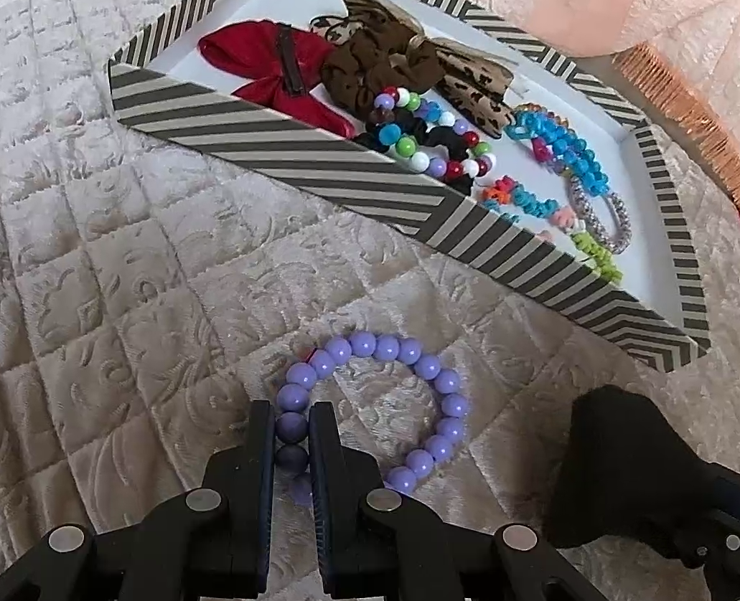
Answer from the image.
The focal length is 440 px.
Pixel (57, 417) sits 10.9 cm from the camera.
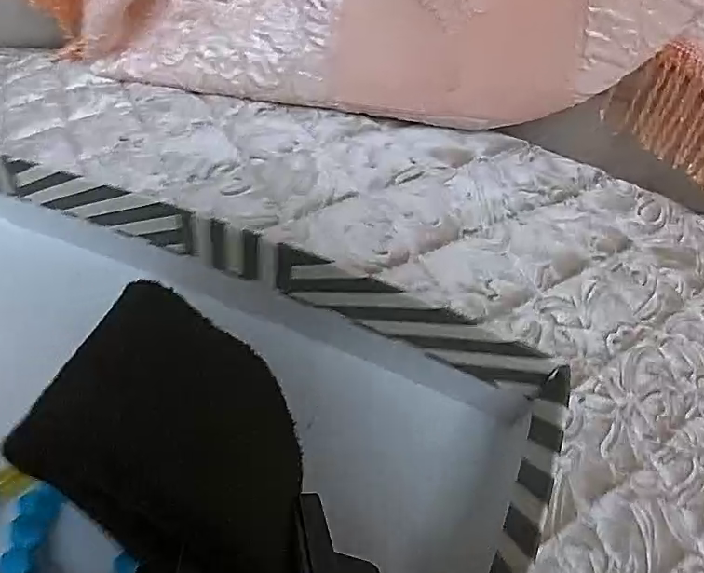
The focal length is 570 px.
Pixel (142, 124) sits 24.1 cm from the camera.
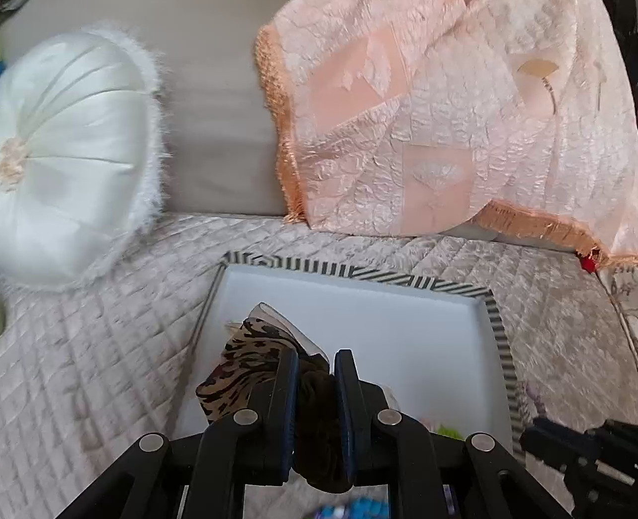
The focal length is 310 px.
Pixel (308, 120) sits 34.7 cm from the camera.
